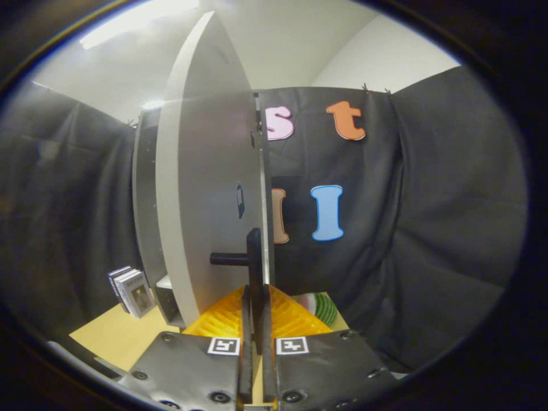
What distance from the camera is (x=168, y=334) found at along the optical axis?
0.178 ft

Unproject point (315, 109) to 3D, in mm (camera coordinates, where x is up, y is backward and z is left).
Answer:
(589, -867, -234)

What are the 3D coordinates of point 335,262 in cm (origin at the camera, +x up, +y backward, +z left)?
(-34.7, -93.3, -34.0)

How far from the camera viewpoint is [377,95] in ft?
2.62

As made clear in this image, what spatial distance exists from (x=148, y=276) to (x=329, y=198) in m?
0.85

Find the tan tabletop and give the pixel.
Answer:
(118,337)

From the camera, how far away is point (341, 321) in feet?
2.01

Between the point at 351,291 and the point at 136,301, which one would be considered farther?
the point at 351,291

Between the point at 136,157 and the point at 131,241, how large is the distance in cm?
76.7

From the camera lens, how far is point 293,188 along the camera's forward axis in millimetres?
927

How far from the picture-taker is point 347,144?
0.86 m

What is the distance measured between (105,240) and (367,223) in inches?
55.16

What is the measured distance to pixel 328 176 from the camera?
2.937ft

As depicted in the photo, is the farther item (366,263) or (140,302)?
(366,263)

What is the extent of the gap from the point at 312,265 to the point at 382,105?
1137 millimetres

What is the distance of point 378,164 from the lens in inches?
33.29

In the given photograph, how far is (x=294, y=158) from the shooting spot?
91.2 cm

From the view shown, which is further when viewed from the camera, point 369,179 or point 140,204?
point 369,179
